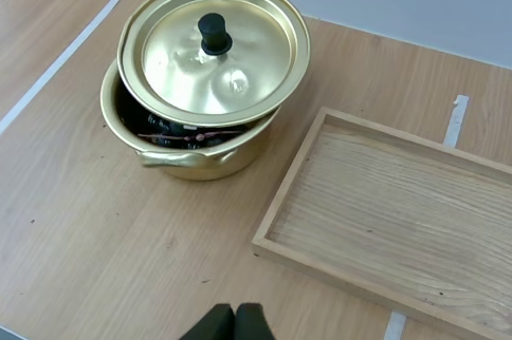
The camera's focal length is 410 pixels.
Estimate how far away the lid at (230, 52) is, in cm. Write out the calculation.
Physical size ≈ 16.4 cm
Edges: (117, 52), (309, 52)
Size in the image = 309 - 117 = 192 px
Depth = focal length * physical size / size in the image = 410 * 16.4 / 192 = 35.0 cm
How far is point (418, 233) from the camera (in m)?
0.36
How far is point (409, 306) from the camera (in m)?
0.32
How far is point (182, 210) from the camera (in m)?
0.38
